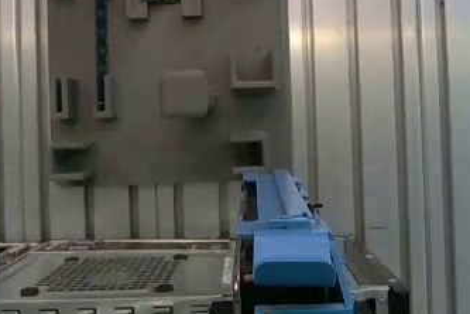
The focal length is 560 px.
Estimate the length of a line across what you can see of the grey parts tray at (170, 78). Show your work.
True span ≈ 20.9 cm
Edges: (50, 64), (287, 56)
Apparent span = sqrt((287 - 50)^2 + (64 - 56)^2) = 237 px
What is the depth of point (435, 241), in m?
0.497
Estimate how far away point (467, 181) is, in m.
0.498
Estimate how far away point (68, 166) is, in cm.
47.3
